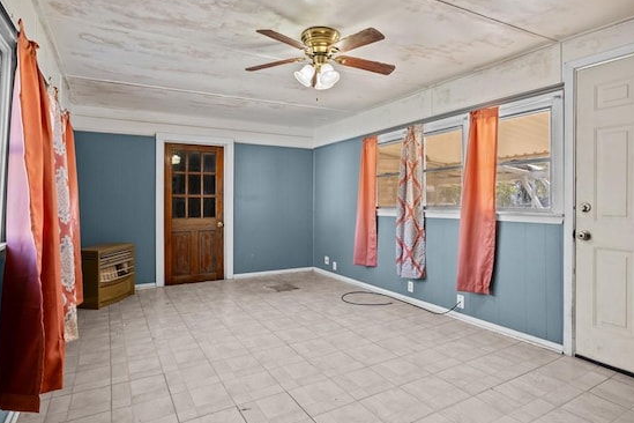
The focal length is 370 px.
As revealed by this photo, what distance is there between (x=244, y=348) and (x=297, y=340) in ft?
1.57

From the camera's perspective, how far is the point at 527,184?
334 cm

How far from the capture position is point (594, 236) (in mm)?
2838

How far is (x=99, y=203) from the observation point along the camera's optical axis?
510 cm

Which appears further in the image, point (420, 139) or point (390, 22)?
point (420, 139)

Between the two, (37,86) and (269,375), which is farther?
(269,375)

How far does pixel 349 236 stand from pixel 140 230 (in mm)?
3065

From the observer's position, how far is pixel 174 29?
284 centimetres

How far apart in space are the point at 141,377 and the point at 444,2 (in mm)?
3273

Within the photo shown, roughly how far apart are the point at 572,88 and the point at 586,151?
521 millimetres

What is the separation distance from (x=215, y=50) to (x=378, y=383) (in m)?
2.94

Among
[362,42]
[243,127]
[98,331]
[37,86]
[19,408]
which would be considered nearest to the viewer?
[19,408]

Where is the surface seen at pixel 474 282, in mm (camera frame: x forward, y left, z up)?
(3672, -1559, -709)

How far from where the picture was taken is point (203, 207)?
19.1 feet

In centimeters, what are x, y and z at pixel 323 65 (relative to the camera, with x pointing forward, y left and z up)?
(287, -5, 111)

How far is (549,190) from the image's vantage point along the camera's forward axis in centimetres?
317

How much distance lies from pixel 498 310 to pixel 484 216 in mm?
902

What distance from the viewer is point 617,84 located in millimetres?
2723

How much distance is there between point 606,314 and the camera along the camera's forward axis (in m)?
2.75

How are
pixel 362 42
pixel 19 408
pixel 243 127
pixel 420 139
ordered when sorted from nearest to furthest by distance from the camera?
pixel 19 408 → pixel 362 42 → pixel 420 139 → pixel 243 127

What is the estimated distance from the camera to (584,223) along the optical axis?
2895 mm

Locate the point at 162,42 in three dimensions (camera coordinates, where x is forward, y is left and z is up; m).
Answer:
(3.07, 1.26, 1.37)

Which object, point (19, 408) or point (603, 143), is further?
point (603, 143)
